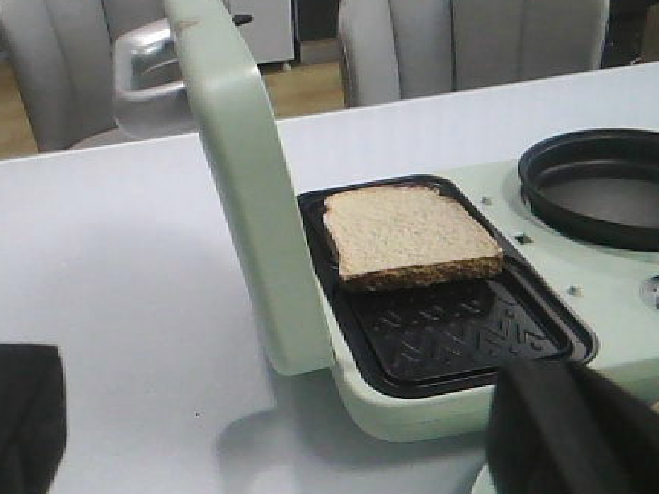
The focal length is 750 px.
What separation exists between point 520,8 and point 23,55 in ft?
3.125

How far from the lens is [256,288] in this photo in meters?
0.344

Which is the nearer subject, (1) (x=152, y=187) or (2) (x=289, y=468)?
(2) (x=289, y=468)

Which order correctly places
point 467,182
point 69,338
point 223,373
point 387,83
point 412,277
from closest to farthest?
point 412,277, point 223,373, point 69,338, point 467,182, point 387,83

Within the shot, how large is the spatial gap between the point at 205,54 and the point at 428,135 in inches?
21.44

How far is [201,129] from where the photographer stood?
309mm

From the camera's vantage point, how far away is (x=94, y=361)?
0.532m

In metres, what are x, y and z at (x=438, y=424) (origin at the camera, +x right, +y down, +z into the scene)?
(0.057, 0.094, 0.406)

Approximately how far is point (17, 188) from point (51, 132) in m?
0.833

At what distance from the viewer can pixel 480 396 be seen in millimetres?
404

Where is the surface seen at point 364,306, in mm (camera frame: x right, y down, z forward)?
(22, 37, 475)

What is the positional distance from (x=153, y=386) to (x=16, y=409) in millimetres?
431

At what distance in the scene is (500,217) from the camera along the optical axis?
0.559 m

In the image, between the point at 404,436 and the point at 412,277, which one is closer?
the point at 404,436

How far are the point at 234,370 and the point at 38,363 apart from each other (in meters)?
0.422

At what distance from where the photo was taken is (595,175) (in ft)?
2.038

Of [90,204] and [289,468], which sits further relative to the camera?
[90,204]

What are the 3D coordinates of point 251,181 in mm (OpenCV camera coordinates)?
(-32, -27, 309)

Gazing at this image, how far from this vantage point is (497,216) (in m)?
0.561

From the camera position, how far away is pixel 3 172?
811 millimetres

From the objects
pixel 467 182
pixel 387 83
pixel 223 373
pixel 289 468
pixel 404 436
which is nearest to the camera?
pixel 404 436

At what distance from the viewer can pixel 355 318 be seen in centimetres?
46.4
